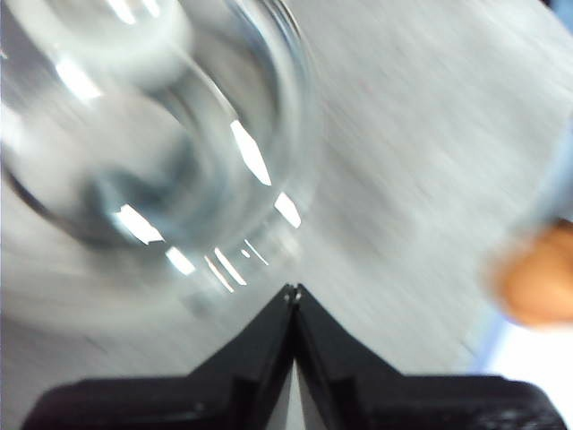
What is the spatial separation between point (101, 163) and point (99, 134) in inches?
0.78

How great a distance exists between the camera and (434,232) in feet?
1.42

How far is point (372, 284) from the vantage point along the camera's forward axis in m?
0.38

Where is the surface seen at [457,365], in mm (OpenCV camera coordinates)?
(157, 143, 390)

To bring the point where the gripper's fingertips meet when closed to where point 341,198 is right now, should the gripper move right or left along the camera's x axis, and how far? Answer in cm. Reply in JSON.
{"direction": "right", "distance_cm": 4.8}

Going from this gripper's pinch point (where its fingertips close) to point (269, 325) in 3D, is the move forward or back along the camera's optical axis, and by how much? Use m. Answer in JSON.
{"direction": "back", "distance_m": 0.033}

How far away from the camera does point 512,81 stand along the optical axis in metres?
0.57

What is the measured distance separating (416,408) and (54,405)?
0.154 ft

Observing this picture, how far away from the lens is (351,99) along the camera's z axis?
451 mm

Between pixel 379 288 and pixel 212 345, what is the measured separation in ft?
0.54

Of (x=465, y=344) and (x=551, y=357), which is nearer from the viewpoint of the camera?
(x=465, y=344)

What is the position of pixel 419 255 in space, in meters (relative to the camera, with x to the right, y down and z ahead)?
(0.129, 0.041, 0.416)

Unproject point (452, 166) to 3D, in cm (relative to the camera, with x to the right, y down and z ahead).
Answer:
(18.6, -5.8, 47.6)

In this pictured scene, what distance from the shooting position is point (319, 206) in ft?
1.28

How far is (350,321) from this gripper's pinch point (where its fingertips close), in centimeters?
24.6

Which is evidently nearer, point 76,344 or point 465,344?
point 76,344

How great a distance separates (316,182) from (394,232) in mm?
96

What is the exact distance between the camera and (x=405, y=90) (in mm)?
488

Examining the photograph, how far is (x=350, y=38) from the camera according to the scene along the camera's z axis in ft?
1.59

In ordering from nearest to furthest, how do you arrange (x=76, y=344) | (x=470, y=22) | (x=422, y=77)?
1. (x=76, y=344)
2. (x=422, y=77)
3. (x=470, y=22)

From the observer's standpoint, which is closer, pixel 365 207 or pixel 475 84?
pixel 365 207

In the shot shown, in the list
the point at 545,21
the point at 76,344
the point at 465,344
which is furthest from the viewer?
the point at 545,21

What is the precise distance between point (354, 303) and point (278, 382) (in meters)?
0.28

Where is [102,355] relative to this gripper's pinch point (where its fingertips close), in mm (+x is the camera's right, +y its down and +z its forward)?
(-133, 71, 153)

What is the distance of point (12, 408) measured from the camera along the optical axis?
0.26 meters

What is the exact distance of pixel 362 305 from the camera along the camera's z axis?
37.4cm

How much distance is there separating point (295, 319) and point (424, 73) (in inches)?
18.96
